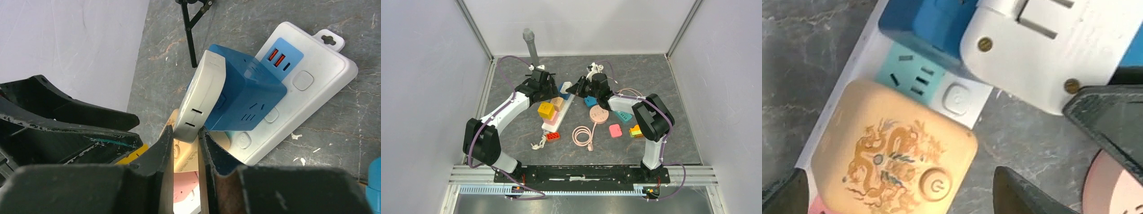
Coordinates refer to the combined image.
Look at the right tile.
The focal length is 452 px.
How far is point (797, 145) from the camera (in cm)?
26.3
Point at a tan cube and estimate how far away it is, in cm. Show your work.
Position in the image: (893, 158)
Edges: (824, 131), (956, 195)
Apparent span = sqrt((956 - 824)^2 + (195 - 131)^2) = 147 px
True span: about 6.4 cm
Depth = focal length * true span / apparent span = 452 * 6.4 / 147 = 19.7 cm
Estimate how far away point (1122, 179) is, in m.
0.30
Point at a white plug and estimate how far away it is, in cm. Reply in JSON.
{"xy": [1060, 12], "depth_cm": 16.4}
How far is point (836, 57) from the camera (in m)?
0.26
